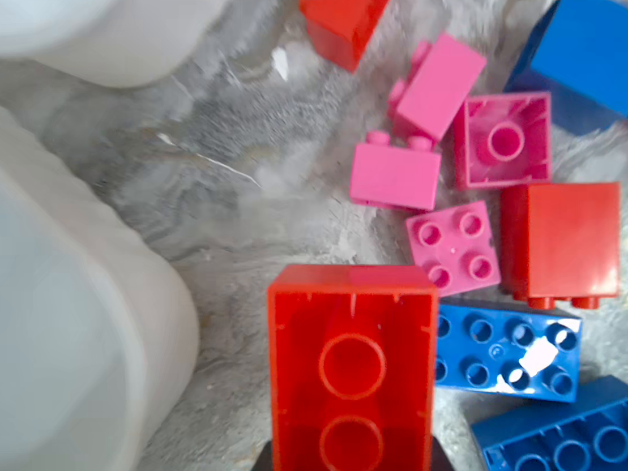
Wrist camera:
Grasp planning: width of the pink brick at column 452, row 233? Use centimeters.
approx. 3.2 centimeters

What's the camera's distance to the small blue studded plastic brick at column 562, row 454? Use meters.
approx. 0.155 meters

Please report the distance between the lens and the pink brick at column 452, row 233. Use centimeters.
approx. 15.1 centimeters

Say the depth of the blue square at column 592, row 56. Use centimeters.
approx. 13.4 centimeters

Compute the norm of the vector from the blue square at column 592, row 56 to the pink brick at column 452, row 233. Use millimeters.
approx. 75 millimeters

